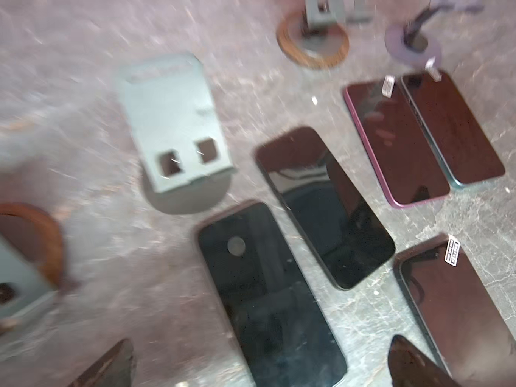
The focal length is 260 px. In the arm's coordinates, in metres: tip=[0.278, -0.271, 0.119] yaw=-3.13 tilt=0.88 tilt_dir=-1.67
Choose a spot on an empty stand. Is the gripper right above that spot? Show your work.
Empty stand: pixel (176, 125)
Spot straight below the gripper: (241, 339)
Offset right in the image ≈ -0.053 m
Offset up in the image ≈ 0.129 m
Image right, in the arm's axes = (cos(yaw), sin(yaw)) = (cos(-3.13), sin(-3.13)) = (-1.000, -0.012)
Image up, in the arm's axes = (-sin(yaw), cos(yaw)) = (0.012, -1.000)
Move = offset right · image right + offset up · image up = -0.053 · (-1.000, -0.012) + 0.129 · (0.012, -1.000) = (0.055, -0.128) m
New position = tip + move = (0.278, -0.271) + (0.055, -0.128) = (0.333, -0.399) m
Distance to move = √(0.055² + (-0.128)²) = 0.139 m
Lined up (within 0.02 m)? 0.139 ≥ 0.02, so no
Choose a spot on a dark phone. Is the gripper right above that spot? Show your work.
Dark phone: pixel (270, 314)
Spot straight below the gripper: (241, 339)
Offset right in the image ≈ 0.023 m
Offset up in the image ≈ 0.016 m
Image right, in the arm's axes = (cos(yaw), sin(yaw)) = (cos(-3.13), sin(-3.13)) = (-1.000, -0.012)
Image up, in the arm's axes = (-sin(yaw), cos(yaw)) = (0.012, -1.000)
Move = offset right · image right + offset up · image up = 0.023 · (-1.000, -0.012) + 0.016 · (0.012, -1.000) = (-0.023, -0.016) m
New position = tip + move = (0.278, -0.271) + (-0.023, -0.016) = (0.255, -0.287) m
Distance to move = √((-0.023)² + (-0.016)²) = 0.028 m
Lined up (within 0.02 m)? 0.028 ≥ 0.02, so no
